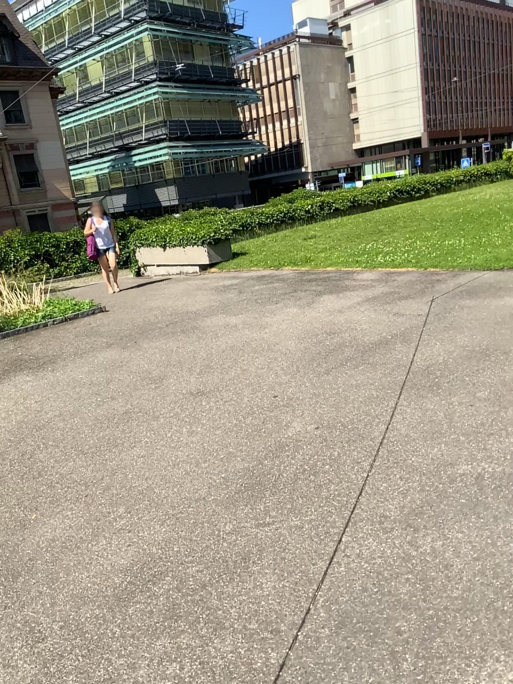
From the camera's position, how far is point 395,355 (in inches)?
170

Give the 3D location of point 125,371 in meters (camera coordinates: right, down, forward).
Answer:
(-1.12, 0.32, 4.91)

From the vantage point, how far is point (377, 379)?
3900 mm

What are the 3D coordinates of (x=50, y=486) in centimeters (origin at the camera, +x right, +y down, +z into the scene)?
(-112, 83, 312)

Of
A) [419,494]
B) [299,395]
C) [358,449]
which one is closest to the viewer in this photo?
[419,494]

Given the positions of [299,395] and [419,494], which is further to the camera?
[299,395]

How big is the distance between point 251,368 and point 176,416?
0.89m

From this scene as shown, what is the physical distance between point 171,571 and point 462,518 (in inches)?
46.6

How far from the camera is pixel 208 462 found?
3111 mm

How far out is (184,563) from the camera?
2279 millimetres

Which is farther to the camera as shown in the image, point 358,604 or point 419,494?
point 419,494

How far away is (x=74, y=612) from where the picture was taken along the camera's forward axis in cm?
212

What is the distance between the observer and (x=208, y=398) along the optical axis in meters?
4.05

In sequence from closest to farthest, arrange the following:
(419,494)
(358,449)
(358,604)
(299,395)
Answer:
(358,604) → (419,494) → (358,449) → (299,395)

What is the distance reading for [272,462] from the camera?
2.99 meters

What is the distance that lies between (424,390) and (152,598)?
2172 millimetres

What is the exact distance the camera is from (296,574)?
2104 millimetres

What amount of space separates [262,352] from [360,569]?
2.87 m

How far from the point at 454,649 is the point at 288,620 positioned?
1.72 ft

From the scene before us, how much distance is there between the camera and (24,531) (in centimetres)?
272

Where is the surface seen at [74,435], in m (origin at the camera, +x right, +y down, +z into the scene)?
(-1.19, 0.67, 3.75)

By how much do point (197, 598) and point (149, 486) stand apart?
0.95 m
